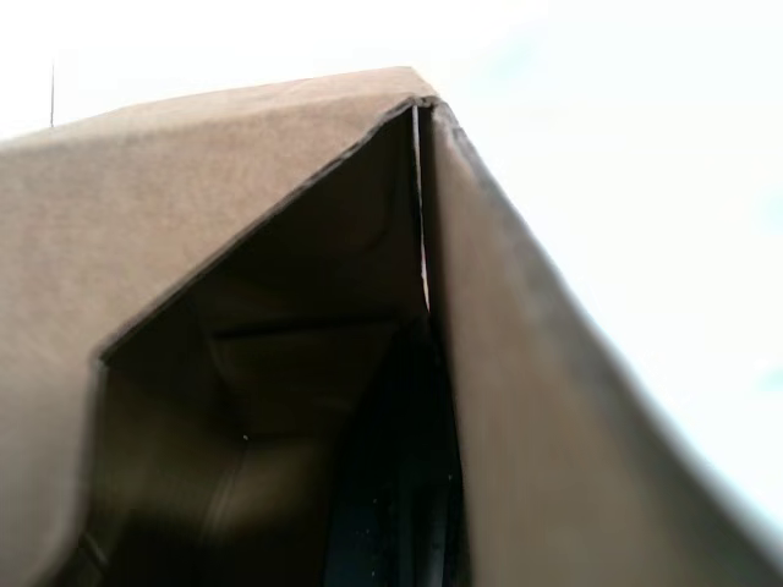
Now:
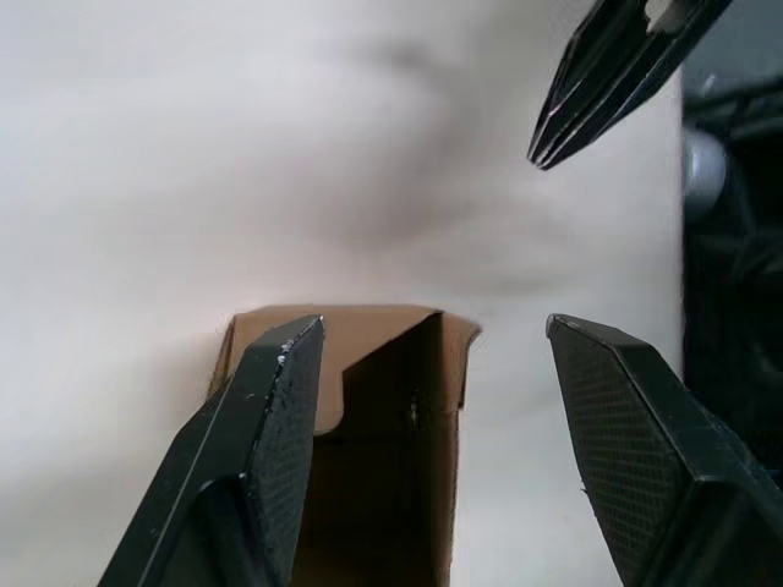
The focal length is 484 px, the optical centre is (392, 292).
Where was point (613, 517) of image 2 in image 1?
on the gripper
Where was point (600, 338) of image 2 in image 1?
on the gripper
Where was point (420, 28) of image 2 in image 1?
out of view
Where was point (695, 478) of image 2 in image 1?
on the gripper
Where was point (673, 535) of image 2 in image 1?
on the gripper
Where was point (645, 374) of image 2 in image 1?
on the gripper
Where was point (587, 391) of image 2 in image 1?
on the gripper
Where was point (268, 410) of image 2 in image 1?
on the gripper
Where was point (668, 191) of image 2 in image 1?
out of view
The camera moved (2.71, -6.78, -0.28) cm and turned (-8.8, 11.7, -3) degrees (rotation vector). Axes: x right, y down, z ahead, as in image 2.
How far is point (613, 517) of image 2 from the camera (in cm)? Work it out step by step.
Match in image 1: it moves with the camera, so can't triangulate
Estimated depth ≈ 7.2 cm
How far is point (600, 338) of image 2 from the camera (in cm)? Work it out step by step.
Match in image 1: it moves with the camera, so can't triangulate
Estimated depth ≈ 7.8 cm
